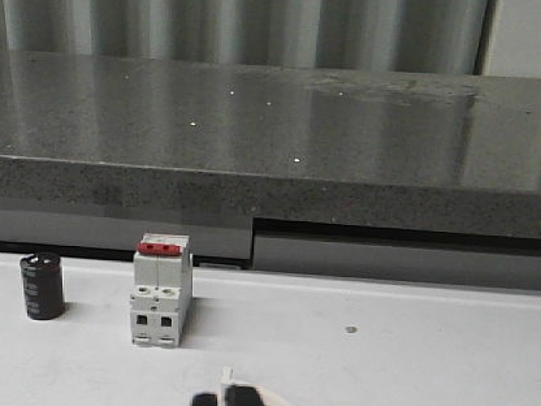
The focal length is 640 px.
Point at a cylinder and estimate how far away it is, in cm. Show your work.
Position in the image: (40, 267)
Endpoints: (39, 253), (45, 319)
Apparent size = √((45 − 39)² + (319 − 253)²) = 66 px
True size ≈ 5.3 cm
Depth = focal length × true size ÷ apparent size = 640 × 5.3 ÷ 66 = 51.4 cm
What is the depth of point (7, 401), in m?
0.419
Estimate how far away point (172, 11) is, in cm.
110.7
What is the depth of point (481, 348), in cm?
49.6
